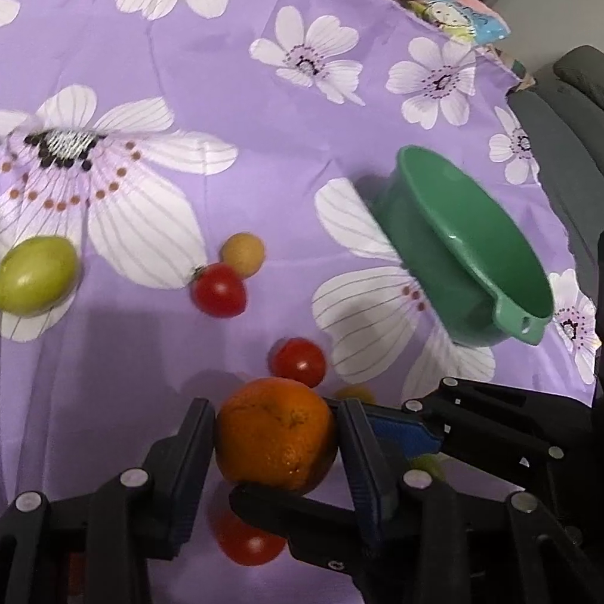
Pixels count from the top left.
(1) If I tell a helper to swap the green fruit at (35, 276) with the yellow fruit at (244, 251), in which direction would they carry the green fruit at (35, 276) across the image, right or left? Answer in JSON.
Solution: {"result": "right"}
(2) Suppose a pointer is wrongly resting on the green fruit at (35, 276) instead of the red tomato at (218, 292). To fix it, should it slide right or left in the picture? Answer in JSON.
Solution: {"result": "right"}
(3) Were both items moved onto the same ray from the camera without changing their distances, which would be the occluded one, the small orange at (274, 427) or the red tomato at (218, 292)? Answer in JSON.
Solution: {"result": "the red tomato"}
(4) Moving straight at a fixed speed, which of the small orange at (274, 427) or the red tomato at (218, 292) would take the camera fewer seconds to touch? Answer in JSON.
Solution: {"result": "the small orange"}
